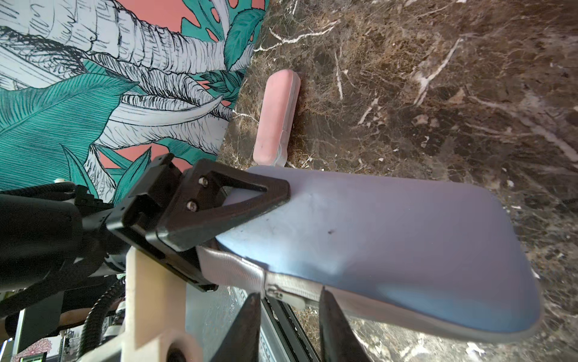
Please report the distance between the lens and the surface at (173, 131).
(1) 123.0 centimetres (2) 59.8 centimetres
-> (2)
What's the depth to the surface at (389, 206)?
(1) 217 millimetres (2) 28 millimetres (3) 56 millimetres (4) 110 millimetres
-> (4)
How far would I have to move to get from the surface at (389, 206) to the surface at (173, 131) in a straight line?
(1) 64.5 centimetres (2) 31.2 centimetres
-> (1)
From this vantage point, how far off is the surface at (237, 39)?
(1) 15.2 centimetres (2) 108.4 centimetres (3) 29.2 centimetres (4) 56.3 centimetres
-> (4)
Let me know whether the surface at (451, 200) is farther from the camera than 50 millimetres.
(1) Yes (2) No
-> (1)
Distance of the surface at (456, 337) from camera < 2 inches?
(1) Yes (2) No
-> (2)
